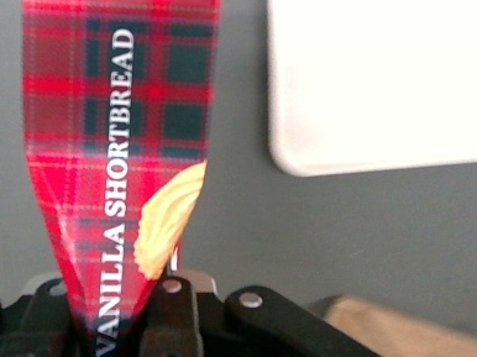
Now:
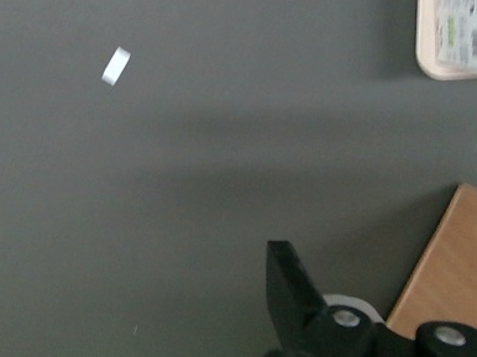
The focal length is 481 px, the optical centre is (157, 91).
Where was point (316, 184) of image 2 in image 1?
hidden
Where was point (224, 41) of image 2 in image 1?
[22, 132]
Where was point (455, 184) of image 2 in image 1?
[334, 295]
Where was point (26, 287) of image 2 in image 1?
out of view
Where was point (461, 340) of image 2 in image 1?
on the gripper
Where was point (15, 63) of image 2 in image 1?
out of view
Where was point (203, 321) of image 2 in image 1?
out of view
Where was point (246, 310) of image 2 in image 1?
out of view
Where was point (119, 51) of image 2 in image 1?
out of view
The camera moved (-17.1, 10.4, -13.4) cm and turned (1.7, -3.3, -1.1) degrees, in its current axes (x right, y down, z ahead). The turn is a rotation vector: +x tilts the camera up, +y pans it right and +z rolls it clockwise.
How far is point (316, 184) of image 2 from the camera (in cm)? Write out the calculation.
Same point in image 1: hidden, so can't triangulate
Estimated depth ~ 58.8 cm
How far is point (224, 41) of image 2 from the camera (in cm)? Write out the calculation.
Same point in image 1: (22, 132)
Lens distortion: small
Corrected for the turn = (22, 132) rotated by (-1.7, 3.3, 1.1) degrees = (50, 143)
Shift in x = 50 - 224 = -174 px
Pixels from centre = 50 - 157 = -107 px
Depth = (focal length * move right - pixels from centre * move ahead) / shift = (481 * (-17.1) - (-107) * (-13.4)) / (-174) = (-8225.1 - 1433.8) / (-174) = -9658.9 / (-174) = 55.5 cm
